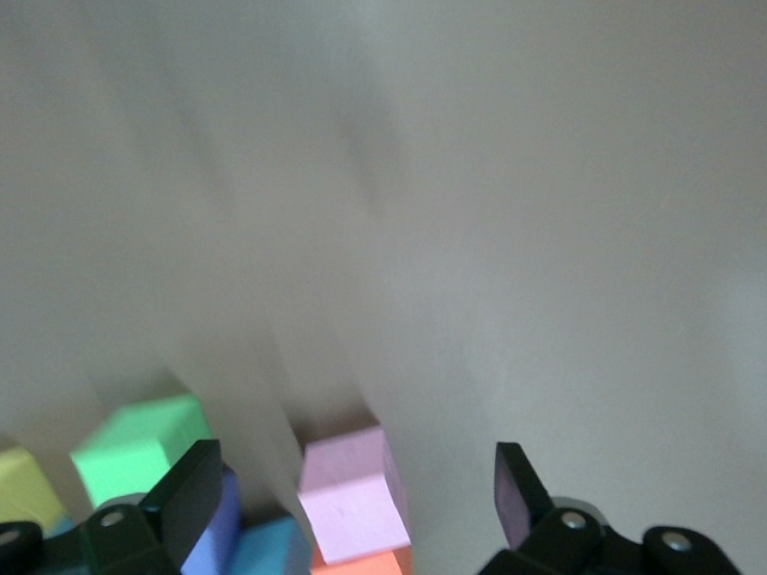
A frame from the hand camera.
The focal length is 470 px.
[request] To get the tool pointing straight at the pink block at (350, 491), which way do I go and by how much?
[reply] 0.013 metres left and 0.072 metres down.
[request] Looking at this photo, what's the depth of the pink block at (350, 491)?
[reply] 0.288 metres.
[request] Estimate the sideways and vertical offset of the yellow block at (28, 497) from the gripper's line of sight.
[reply] 0.265 metres left and 0.111 metres down.
[request] With respect to the gripper, is the light blue block at (276, 548) located on the left or on the right?
[reply] Left.
